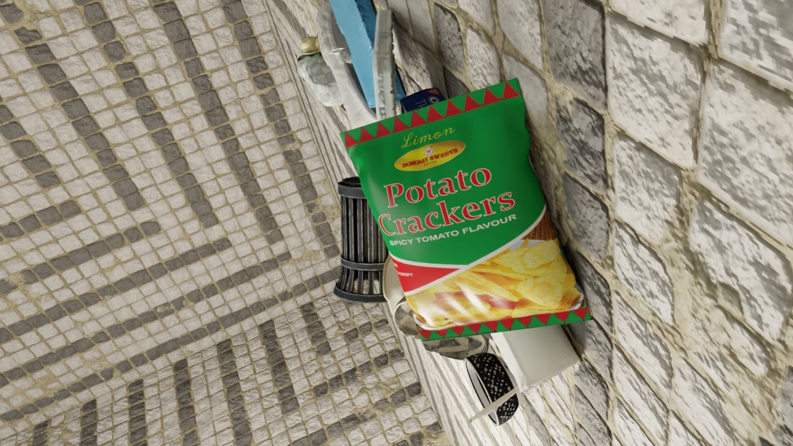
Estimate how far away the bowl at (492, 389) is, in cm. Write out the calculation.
Opposite edges: (484, 352), (501, 424)
Actual size ≈ 12.4 cm
Apparent size = √((501 − 484)² + (424 − 352)²) = 74 px
Focal length ≈ 630 px
Distance from the camera = focal length × actual size ÷ apparent size = 630 × 12.4 ÷ 74 = 105.6 cm
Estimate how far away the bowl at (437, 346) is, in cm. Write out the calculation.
Opposite edges: (390, 309), (485, 352)
Actual size ≈ 18.4 cm
Apparent size = √((485 − 390)² + (352 − 309)²) = 104 px
Distance from the camera = focal length × actual size ÷ apparent size = 630 × 18.4 ÷ 104 = 111.5 cm
